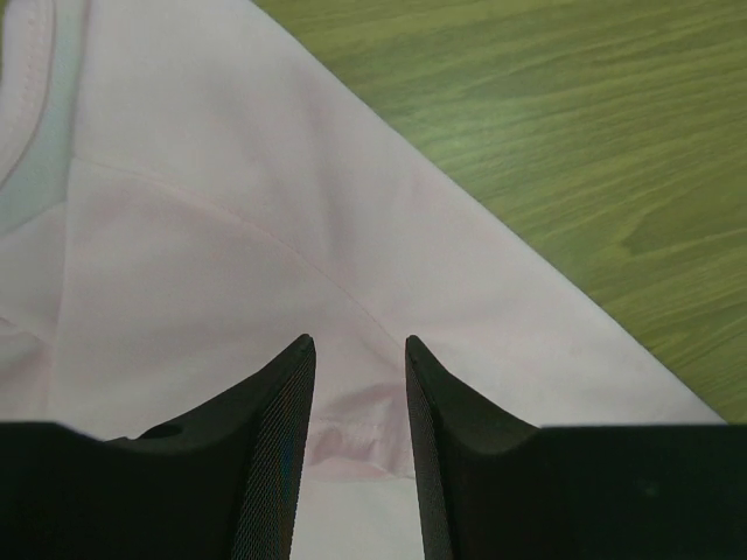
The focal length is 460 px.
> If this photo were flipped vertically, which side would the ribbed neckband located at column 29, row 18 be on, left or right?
left
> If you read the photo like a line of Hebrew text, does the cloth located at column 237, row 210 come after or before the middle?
after
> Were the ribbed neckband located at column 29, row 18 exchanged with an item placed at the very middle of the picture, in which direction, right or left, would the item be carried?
left
